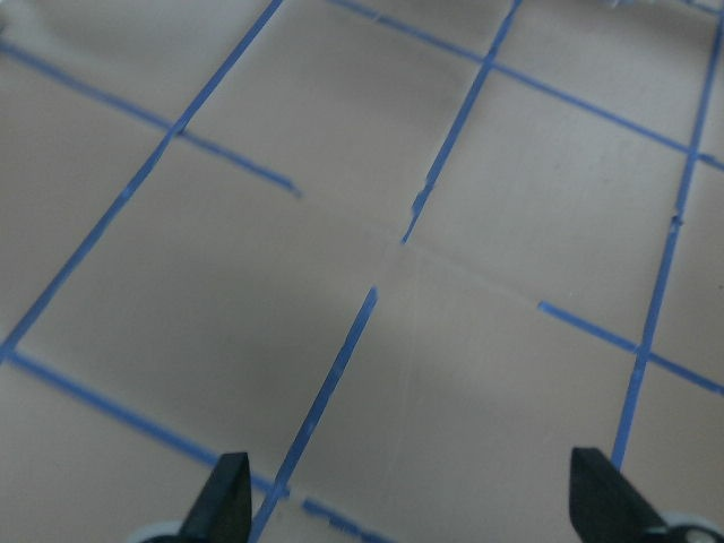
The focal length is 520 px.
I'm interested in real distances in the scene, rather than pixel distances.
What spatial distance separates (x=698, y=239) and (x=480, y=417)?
283 millimetres

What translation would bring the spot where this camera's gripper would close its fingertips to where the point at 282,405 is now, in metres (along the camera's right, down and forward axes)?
(-0.077, 0.046, 0.244)

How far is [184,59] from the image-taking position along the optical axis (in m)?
0.480

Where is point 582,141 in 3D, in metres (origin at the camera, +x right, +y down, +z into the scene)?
(0.211, -0.127, 0.514)

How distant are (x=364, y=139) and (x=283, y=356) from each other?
0.210 m

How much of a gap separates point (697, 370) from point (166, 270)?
46.4 cm

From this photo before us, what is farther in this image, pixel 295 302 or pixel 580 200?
pixel 580 200

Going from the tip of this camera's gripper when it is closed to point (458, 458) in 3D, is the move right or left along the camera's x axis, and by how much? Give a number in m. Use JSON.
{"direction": "right", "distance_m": 0.060}

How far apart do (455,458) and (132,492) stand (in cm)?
24.0

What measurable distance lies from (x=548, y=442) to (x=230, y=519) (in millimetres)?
358

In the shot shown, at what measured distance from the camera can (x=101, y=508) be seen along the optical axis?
367mm

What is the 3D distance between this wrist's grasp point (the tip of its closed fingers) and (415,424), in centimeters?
26.3

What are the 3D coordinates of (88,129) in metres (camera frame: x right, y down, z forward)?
(-0.238, -0.121, 0.447)

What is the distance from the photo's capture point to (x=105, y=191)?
1.420 ft

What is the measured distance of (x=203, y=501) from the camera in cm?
11.9

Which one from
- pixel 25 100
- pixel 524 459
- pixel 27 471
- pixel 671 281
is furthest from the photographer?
pixel 671 281

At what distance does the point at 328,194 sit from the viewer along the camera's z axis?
0.460 metres

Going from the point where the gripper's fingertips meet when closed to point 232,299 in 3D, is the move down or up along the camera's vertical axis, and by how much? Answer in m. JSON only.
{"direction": "up", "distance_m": 0.035}

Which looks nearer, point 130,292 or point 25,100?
point 130,292

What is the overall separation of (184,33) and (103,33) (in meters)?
0.072

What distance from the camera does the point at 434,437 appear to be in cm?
41.4

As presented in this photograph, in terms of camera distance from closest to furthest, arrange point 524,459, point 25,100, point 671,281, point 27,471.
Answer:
point 27,471 < point 524,459 < point 25,100 < point 671,281

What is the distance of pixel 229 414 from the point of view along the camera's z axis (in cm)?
39.7

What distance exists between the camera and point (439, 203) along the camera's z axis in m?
0.473

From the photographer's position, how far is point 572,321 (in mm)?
458

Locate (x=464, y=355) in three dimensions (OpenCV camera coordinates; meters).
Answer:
(0.081, 0.071, 0.436)
